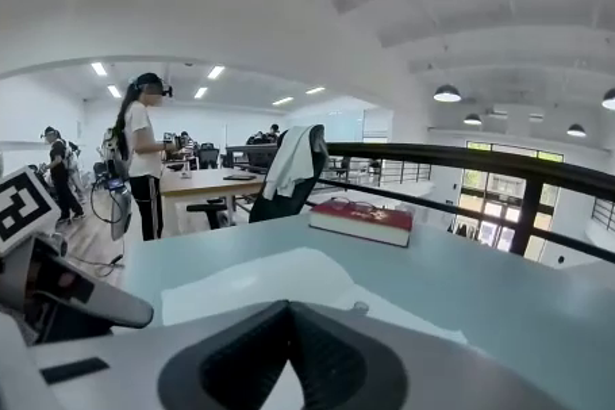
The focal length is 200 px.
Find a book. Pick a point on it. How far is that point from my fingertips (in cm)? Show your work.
Where the fingertips would meet: at (282, 299), depth ≈ 10.7 cm
Book: at (365, 221), depth ≈ 50.5 cm
Ahead = object depth - fingertip depth = 50.5 - 10.7 = 39.8 cm
Right of the fingertips ≈ 18.7 cm
Down from the fingertips ≈ -0.7 cm
Total distance = sqrt(ahead^2 + right^2 + down^2) = sqrt(39.8^2 + 18.7^2 + (-0.7)^2) = 44.0 cm
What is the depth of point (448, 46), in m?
2.96
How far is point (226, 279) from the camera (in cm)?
33.0
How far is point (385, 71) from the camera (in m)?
3.98
